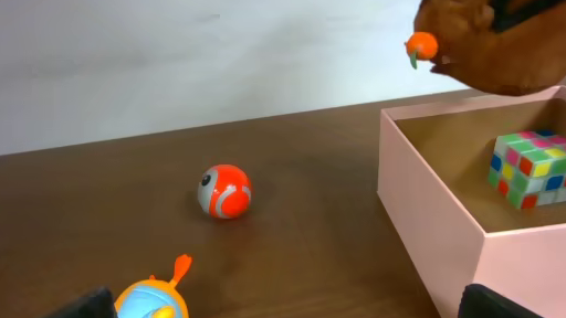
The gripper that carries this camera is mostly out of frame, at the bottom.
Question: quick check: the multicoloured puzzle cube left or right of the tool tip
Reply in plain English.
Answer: My answer: right.

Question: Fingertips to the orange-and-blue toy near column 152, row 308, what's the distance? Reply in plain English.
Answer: Around 19.0 cm, I'd say.

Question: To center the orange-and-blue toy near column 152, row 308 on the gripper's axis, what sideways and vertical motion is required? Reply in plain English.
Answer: Move the gripper 9.7 cm left and 11.8 cm down.

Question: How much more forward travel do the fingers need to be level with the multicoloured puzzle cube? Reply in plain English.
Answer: About 23.2 cm, forward only.

